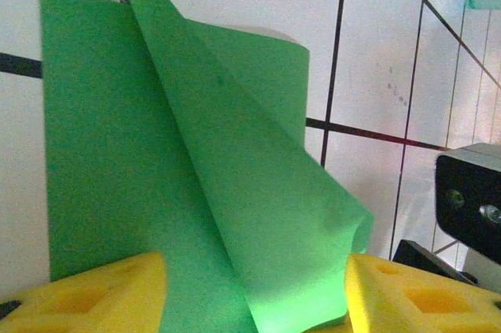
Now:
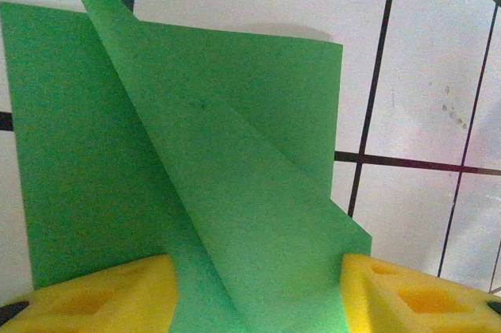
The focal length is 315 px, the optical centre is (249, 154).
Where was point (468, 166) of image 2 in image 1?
[410, 139]
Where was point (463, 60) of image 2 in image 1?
[400, 46]
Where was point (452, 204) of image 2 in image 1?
[400, 172]
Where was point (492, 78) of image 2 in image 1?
[423, 64]
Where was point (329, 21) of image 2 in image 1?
[296, 5]
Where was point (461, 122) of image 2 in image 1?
[403, 99]
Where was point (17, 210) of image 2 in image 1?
[43, 158]
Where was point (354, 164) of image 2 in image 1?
[322, 131]
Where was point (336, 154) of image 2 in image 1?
[308, 121]
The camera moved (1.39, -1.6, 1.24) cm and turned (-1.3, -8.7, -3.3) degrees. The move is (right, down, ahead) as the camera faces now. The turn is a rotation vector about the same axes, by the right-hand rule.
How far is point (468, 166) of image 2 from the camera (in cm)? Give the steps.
Same point in image 1: (410, 139)
Lens distortion: small
Without the rotation = (410, 139) rotated by (1.3, 8.7, 3.3) degrees = (477, 142)
Shift in y = 142 - 166 = -24 px
Pixels from centre = 142 - 154 = -12 px
Depth = (focal length · move down - pixels from centre · move ahead) / shift = (315 · (-1.6) - (-12) · 1.24) / (-24) = (-504 - (-14.88)) / (-24) = -489.12 / (-24) = 20.4 cm
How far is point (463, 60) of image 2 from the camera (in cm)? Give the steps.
Same point in image 1: (400, 46)
Lens distortion: small
Without the rotation = (400, 46) rotated by (1.3, 8.7, 3.3) degrees = (473, 39)
Shift in y = 39 - 60 = -21 px
Pixels from centre = 39 - 154 = -115 px
Depth = (focal length · move down - pixels from centre · move ahead) / shift = (315 · (-1.6) - (-115) · 1.24) / (-21) = (-504 - (-142.6)) / (-21) = -361.4 / (-21) = 17.2 cm
